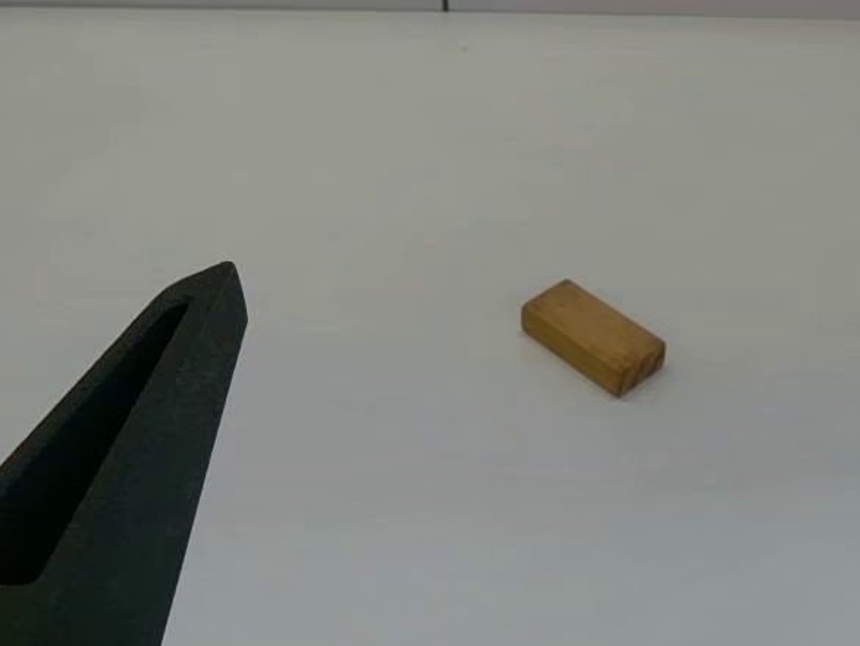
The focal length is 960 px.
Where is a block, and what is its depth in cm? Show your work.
Location: (578, 328)
Edge pixels: (535, 296), (648, 375)
Apparent span = √((648 - 535)² + (375 - 296)²) = 138 px
Actual span ≈ 6.0 cm
Depth = focal length · actual span / apparent span = 960 · 6.0 / 138 = 41.7 cm
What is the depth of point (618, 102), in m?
0.580
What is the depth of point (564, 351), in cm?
40.7
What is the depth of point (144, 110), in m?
0.572
